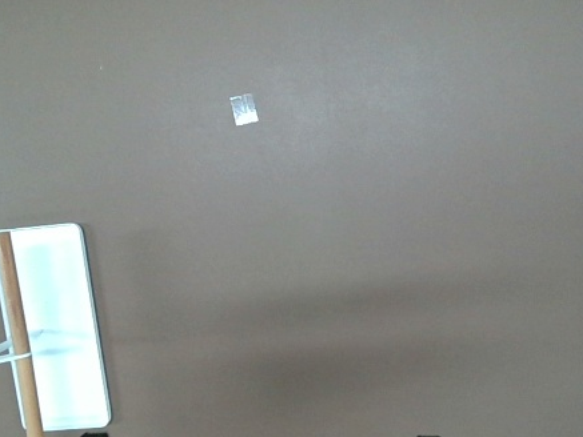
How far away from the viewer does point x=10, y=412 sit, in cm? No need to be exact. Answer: approximately 60cm
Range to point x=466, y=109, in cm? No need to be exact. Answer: approximately 55cm
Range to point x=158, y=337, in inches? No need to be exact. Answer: approximately 23in
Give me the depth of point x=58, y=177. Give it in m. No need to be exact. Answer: approximately 0.58m
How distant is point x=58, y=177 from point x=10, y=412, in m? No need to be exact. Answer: approximately 0.29m
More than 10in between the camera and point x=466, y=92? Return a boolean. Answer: true
